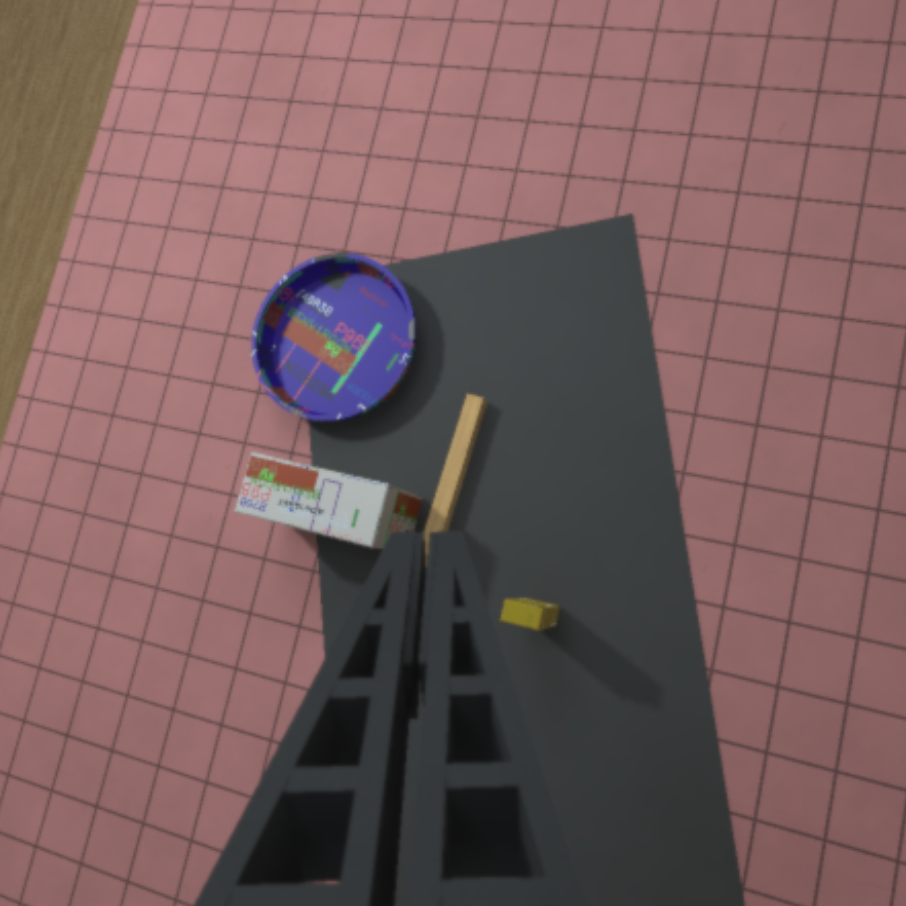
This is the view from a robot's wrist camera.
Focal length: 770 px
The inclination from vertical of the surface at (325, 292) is 90°.
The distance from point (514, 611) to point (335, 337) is 209 mm.
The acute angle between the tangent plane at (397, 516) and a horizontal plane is 90°.
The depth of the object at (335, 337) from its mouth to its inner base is 14 mm.
